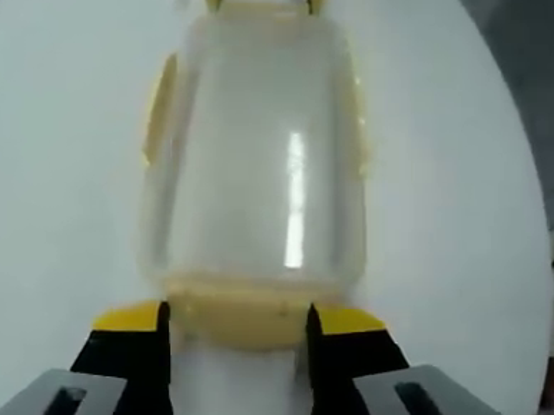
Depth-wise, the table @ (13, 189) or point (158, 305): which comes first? point (158, 305)
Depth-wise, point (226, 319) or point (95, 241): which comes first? point (226, 319)
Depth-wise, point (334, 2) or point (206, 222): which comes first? point (206, 222)
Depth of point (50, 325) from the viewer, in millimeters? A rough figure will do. 146 millimeters
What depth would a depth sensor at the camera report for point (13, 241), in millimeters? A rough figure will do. 158 millimeters
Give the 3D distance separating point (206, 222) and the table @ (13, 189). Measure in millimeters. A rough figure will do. 168 millimeters
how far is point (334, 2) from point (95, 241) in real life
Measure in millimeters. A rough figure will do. 273 millimeters
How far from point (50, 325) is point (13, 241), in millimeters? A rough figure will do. 70 millimeters
